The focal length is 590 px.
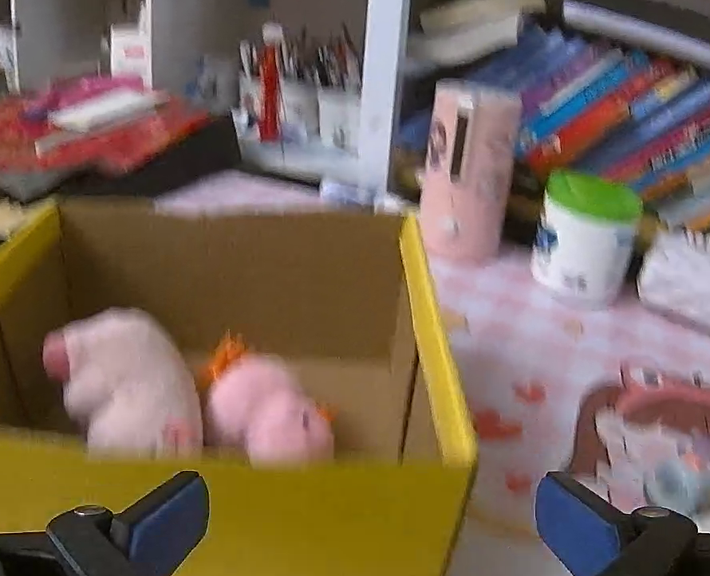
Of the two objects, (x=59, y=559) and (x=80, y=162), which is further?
(x=80, y=162)

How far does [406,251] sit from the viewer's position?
1.164ft

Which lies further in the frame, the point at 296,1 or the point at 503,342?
the point at 296,1

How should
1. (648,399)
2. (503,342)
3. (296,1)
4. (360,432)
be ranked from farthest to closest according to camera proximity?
(296,1) > (503,342) > (648,399) > (360,432)

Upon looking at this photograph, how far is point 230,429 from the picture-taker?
318 millimetres

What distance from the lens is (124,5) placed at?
1.127m

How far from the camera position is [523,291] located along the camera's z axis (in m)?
0.549

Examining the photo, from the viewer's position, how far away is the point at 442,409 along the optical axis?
228mm

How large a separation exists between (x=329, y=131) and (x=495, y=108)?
16.41 inches

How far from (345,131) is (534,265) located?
0.431m

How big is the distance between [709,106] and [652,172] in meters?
0.107

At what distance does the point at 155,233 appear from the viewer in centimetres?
37.7

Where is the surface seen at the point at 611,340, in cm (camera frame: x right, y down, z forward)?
(22.4, 4.3, 48.6)

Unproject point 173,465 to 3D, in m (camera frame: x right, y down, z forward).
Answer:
(-0.060, 0.057, 0.183)

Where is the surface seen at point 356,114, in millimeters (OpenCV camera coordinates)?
(1, -258, 859)

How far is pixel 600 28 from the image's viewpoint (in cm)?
55.9

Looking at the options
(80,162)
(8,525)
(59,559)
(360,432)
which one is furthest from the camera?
(80,162)

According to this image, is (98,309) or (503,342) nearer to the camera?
(98,309)

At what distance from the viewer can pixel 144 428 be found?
0.284 metres

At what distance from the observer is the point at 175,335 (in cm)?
41.1

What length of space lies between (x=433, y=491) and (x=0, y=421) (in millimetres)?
254

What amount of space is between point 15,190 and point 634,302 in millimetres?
664

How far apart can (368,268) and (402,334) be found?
5.0 centimetres
